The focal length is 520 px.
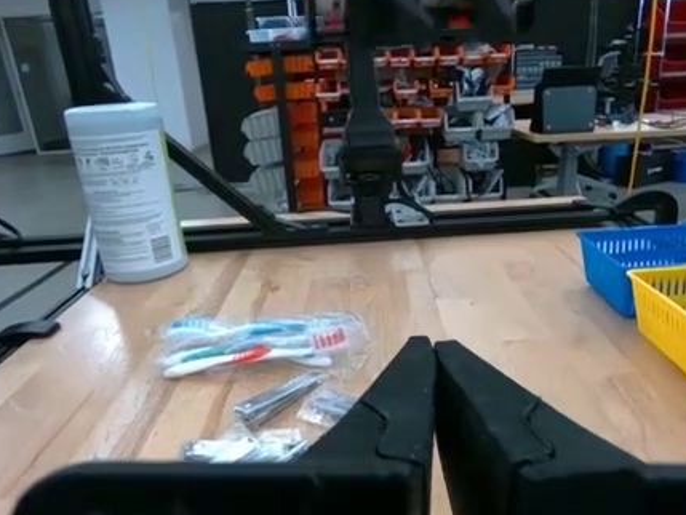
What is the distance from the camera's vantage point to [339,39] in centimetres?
39.3

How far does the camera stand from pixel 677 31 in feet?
12.04

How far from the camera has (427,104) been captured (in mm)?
2286

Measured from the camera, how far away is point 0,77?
4.77 m

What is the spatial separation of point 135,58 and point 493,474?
471.5cm

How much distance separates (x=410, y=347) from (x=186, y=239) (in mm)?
707

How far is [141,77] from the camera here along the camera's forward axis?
4232mm

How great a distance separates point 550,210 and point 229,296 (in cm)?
49.2

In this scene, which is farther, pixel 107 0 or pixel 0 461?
pixel 107 0

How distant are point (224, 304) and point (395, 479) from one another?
0.57 meters

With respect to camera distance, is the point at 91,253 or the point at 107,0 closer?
the point at 91,253

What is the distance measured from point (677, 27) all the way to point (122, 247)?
14.529 ft

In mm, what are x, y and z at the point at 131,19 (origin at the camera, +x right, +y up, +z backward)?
(-1615, 1825, -4103)

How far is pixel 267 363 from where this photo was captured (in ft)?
1.48

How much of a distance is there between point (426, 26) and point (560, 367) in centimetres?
28.0

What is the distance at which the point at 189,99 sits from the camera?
171.05 inches

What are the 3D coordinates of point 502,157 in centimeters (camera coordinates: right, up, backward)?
(72.5, 45.2, -230.1)

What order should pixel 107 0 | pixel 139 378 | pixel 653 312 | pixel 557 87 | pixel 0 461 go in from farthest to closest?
pixel 107 0 > pixel 557 87 > pixel 139 378 > pixel 653 312 > pixel 0 461

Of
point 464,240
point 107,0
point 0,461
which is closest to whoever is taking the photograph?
point 0,461

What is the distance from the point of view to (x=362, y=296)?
57.2 cm

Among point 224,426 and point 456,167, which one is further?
point 456,167

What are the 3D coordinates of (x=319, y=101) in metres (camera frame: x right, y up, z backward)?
(-0.106, 0.716, -2.402)

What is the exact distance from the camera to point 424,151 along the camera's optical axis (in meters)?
2.30
